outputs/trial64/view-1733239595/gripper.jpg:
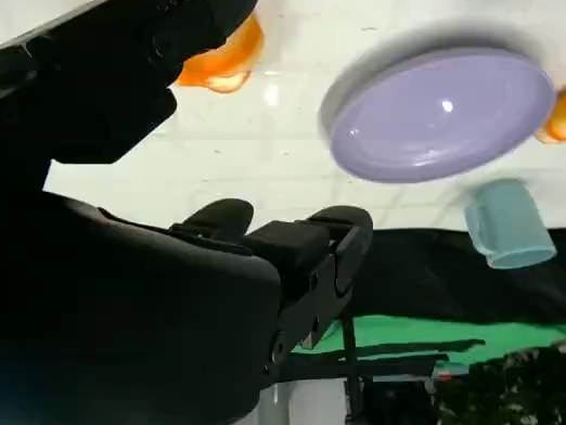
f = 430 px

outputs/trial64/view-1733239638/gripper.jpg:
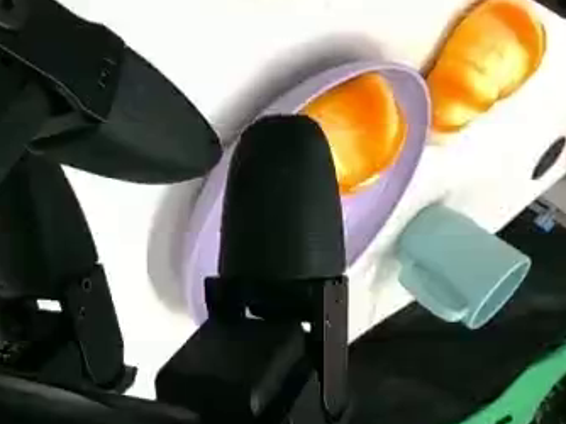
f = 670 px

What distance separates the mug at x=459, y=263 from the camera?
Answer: ~565 millimetres
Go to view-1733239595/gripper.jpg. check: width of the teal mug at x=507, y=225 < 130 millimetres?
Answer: yes
